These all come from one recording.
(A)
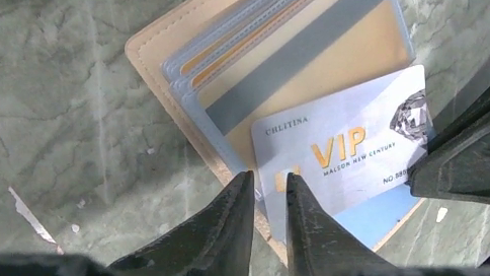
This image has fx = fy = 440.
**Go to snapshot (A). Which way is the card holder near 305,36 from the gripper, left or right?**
right

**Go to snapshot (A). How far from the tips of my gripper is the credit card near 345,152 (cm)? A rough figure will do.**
5 cm

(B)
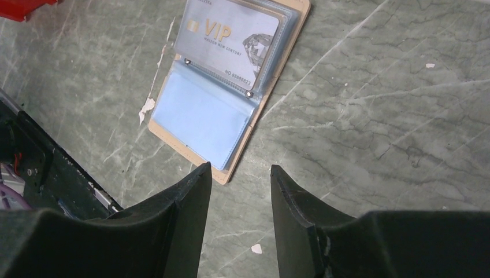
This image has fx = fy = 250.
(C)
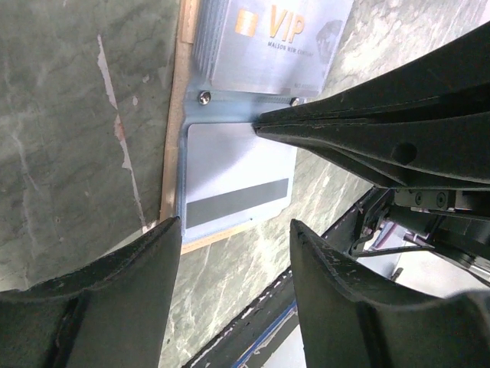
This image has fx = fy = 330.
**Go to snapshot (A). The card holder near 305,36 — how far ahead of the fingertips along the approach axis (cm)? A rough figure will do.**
4 cm

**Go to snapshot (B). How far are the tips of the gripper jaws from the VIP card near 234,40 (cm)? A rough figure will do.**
10 cm

